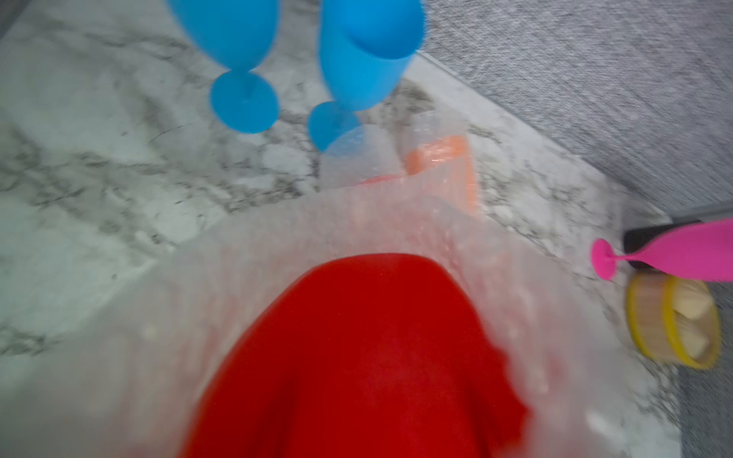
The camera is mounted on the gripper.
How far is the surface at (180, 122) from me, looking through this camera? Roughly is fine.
Looks like 28 cm.

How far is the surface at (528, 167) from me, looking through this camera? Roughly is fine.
Looks like 46 cm.

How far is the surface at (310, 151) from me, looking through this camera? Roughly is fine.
Looks like 32 cm.

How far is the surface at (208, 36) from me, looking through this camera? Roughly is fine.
Looks like 18 cm.

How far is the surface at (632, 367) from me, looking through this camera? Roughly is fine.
Looks like 47 cm.

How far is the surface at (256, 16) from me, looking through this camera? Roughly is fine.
Looks like 18 cm.

